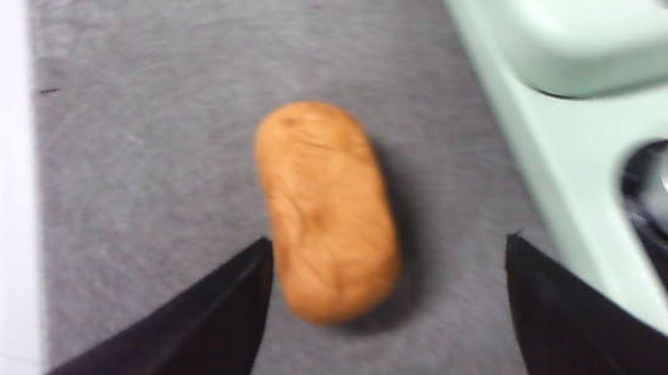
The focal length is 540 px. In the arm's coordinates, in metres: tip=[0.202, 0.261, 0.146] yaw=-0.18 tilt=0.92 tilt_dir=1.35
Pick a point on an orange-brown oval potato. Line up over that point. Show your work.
Orange-brown oval potato: pixel (337, 253)
Spot straight below the gripper: (371, 348)
Gap right in the picture ≈ -0.015 m
Gap up in the picture ≈ 0.025 m
Picture right, in the arm's axes = (cos(yaw), sin(yaw)) = (cos(-0.18), sin(-0.18)) = (0.984, -0.179)
Picture up, in the arm's axes = (-sin(yaw), cos(yaw)) = (0.179, 0.984)
Move = gap right × picture right + gap up × picture up = -0.015 × (0.984, -0.179) + 0.025 × (0.179, 0.984) = (-0.010, 0.027) m
New position = tip + move = (0.202, 0.261) + (-0.010, 0.027) = (0.192, 0.288) m
Length of the move = √((-0.010)² + 0.027²) = 0.029 m
Already lined up (within 0.02 m)? 0.029 ≥ 0.02, so no
